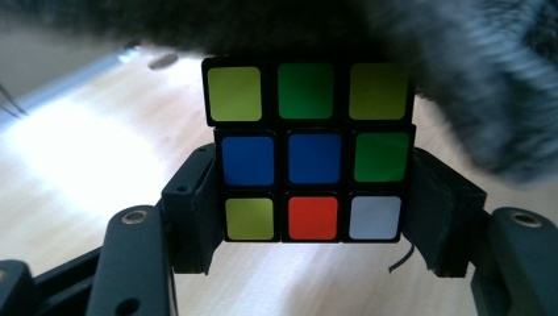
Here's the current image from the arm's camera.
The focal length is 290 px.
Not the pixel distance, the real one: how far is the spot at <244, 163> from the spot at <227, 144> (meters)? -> 0.008 meters
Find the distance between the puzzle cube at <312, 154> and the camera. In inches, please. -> 3.3 inches
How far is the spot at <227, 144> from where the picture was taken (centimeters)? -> 8.6 centimeters
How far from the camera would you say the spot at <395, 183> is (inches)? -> 3.3 inches
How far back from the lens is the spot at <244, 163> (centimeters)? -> 8.6 centimeters
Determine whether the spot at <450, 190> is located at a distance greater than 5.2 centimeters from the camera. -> yep
